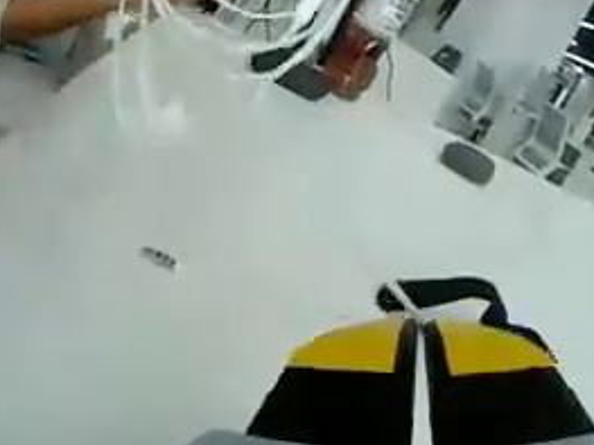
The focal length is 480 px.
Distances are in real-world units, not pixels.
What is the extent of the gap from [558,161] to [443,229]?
3.142 meters

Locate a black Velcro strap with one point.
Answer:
(452, 297)

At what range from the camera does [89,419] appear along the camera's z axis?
122mm

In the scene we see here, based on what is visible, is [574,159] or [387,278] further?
[574,159]

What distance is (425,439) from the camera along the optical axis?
0.562 ft

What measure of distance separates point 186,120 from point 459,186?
330 mm

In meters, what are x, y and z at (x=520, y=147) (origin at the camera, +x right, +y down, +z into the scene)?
(1.734, -0.550, 3.398)

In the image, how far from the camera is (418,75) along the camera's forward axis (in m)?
2.210

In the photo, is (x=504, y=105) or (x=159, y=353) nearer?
(x=159, y=353)

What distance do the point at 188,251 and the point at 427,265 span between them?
16.9cm

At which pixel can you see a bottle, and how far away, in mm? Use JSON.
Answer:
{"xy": [373, 12], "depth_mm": 557}

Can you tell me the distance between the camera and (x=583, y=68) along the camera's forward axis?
4647 mm

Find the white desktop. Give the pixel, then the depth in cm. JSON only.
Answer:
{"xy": [39, 346], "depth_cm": 13.1}

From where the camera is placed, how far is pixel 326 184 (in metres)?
0.352

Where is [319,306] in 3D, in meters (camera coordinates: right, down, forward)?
(0.009, 0.039, 0.223)

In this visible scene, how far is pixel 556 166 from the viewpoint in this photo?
2.998 m

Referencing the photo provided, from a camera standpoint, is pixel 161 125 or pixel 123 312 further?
pixel 161 125

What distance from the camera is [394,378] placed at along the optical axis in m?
0.091

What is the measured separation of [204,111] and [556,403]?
32.3 centimetres

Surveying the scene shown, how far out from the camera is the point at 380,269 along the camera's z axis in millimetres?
278
